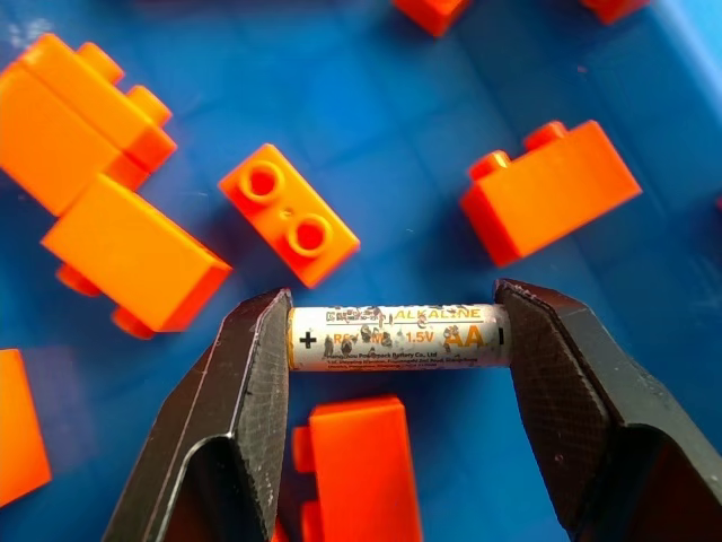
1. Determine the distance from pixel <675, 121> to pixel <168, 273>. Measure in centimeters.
Roughly 12.4cm in a straight line.
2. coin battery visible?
No.
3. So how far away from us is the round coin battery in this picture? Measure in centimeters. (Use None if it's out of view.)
None
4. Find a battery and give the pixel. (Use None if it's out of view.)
<395, 338>
